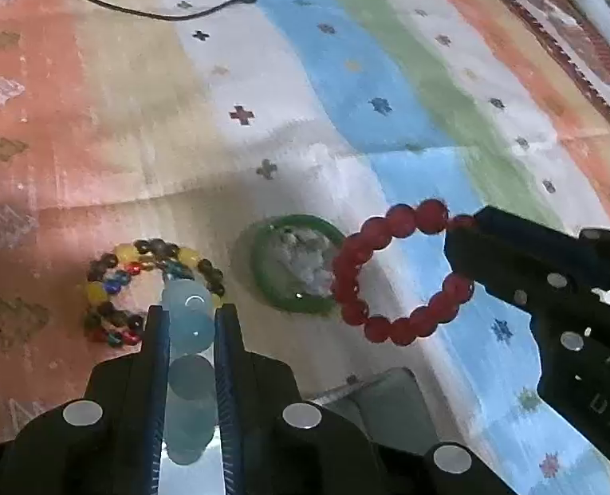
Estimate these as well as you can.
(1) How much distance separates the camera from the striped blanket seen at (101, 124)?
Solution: That's 33.4 cm.
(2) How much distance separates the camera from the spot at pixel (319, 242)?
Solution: That's 34.5 cm.
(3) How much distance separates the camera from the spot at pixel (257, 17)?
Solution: That's 46.6 cm.
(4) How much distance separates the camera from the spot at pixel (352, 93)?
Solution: That's 44.4 cm.
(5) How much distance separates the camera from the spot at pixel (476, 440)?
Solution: That's 30.6 cm.
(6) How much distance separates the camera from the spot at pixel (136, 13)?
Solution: That's 41.1 cm.
